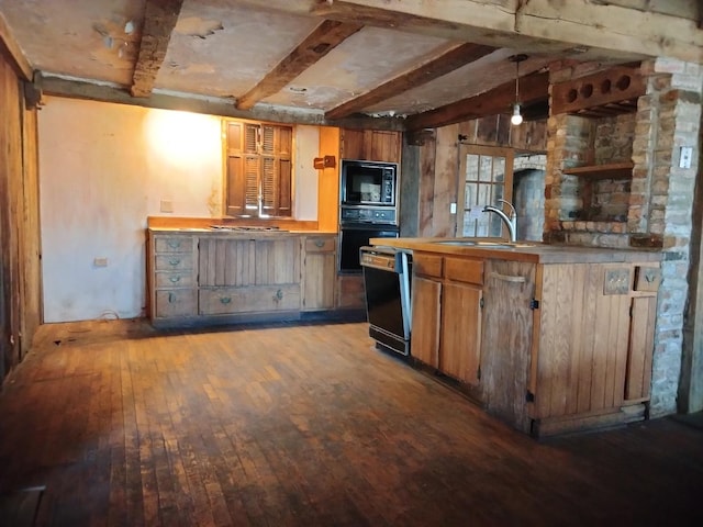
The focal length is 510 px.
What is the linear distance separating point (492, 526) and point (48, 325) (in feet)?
15.2

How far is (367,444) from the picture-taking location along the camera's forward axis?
2.56 m

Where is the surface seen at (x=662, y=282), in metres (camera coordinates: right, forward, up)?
(1.80, 2.95, -0.11)

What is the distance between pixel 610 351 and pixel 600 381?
0.17 m

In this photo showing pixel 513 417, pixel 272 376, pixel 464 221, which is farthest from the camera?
pixel 464 221

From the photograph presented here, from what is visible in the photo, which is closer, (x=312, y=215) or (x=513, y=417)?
(x=513, y=417)

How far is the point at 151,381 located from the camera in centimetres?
343

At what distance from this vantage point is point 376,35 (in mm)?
3193

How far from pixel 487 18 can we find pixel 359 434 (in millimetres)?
2183

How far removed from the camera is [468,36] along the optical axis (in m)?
2.60

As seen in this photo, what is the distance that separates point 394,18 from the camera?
240 centimetres

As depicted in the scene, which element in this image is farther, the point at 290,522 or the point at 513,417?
the point at 513,417

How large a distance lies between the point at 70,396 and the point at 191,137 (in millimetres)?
3172

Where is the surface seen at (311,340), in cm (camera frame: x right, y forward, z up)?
(-36, 461, -70)

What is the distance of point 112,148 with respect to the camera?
5160 millimetres

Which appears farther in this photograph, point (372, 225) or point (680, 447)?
point (372, 225)

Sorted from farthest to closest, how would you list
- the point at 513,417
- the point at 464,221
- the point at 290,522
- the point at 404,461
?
the point at 464,221 → the point at 513,417 → the point at 404,461 → the point at 290,522

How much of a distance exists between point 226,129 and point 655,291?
4.35 meters

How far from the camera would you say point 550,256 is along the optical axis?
8.52 feet

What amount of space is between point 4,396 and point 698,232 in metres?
4.23

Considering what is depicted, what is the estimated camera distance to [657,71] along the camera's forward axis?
2871mm

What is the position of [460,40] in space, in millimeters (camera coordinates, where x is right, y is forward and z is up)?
(581, 2703, 1188)

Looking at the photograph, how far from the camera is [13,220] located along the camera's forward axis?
369cm
